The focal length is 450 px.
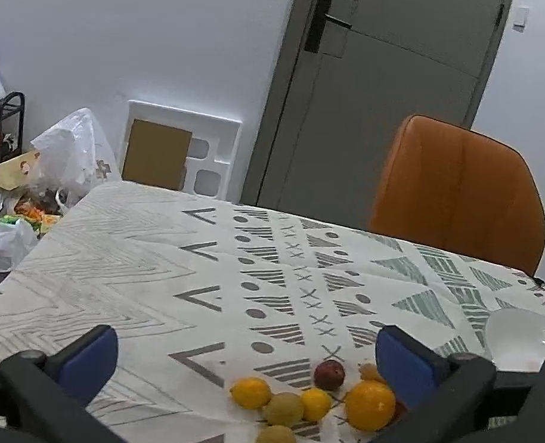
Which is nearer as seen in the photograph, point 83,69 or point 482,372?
point 482,372

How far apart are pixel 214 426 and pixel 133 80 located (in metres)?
1.610

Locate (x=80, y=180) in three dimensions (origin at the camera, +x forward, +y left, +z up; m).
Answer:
(1.511, 0.700, 0.152)

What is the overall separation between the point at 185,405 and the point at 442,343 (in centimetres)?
27.8

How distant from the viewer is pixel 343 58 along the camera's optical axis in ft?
5.429

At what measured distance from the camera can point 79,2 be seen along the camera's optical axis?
4.832 feet

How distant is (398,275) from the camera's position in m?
0.534

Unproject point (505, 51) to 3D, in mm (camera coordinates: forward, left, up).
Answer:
(1582, -985, 710)

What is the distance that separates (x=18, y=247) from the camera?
4.317 ft

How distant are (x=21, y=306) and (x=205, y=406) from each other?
0.170 meters

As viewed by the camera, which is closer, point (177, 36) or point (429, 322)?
point (429, 322)

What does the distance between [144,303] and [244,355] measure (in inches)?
3.91

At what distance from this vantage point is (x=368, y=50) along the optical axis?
1.645 m

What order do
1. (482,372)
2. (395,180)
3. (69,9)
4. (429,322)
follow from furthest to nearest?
1. (69,9)
2. (395,180)
3. (429,322)
4. (482,372)

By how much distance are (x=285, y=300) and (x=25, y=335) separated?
0.243 meters

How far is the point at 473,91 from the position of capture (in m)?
1.734

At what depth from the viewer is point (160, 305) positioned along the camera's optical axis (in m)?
0.372

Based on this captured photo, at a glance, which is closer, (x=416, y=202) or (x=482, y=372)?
(x=482, y=372)

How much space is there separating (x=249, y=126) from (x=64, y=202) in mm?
791

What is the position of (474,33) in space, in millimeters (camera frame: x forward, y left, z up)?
(1620, -862, 794)

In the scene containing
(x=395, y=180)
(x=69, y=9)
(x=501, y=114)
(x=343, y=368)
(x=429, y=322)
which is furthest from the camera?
(x=501, y=114)

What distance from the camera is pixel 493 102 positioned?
164.9 cm

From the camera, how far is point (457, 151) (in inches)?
35.11
